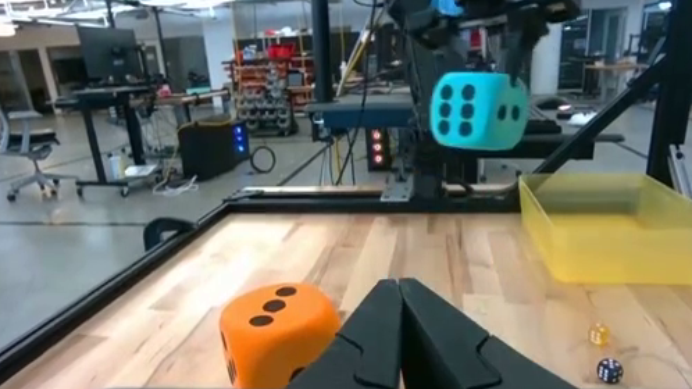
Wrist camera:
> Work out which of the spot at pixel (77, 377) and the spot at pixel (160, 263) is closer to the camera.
The spot at pixel (77, 377).
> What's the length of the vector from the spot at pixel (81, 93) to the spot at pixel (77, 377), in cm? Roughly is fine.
439 centimetres.
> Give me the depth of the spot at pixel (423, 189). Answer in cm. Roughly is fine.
78 centimetres.
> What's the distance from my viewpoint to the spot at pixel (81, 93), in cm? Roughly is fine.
410 centimetres.
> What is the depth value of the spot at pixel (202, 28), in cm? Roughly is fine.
518 centimetres.
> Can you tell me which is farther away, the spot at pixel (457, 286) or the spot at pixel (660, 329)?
The spot at pixel (457, 286).
